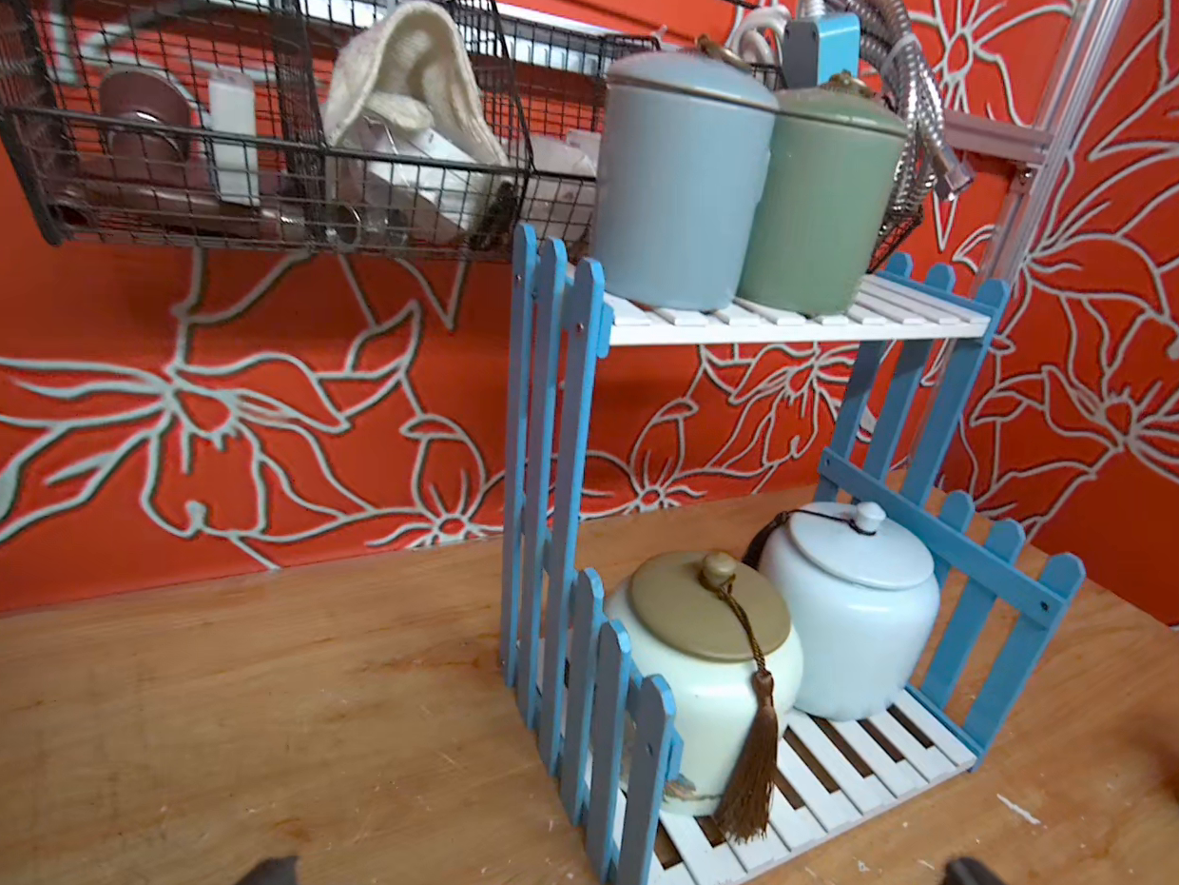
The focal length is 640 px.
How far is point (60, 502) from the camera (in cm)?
46.4
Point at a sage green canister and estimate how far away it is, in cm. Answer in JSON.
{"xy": [838, 136], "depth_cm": 29.1}
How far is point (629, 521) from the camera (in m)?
0.692
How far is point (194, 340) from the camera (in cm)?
45.8
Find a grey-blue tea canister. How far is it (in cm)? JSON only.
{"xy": [686, 148], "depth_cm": 26.3}
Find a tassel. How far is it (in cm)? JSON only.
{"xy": [743, 815], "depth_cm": 35.8}
